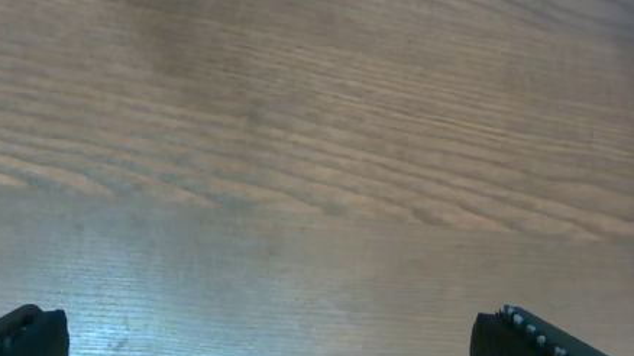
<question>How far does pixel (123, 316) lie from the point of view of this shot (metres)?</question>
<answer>~0.333 m</answer>
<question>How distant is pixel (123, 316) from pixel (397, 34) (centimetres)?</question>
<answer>~31.4 cm</answer>
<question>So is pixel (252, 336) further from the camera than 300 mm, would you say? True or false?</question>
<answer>True</answer>
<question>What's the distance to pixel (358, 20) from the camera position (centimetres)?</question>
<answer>~39.3 cm</answer>
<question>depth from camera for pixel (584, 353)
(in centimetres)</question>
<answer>~7.8 cm</answer>
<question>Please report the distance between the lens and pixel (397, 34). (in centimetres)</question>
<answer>~40.5 cm</answer>
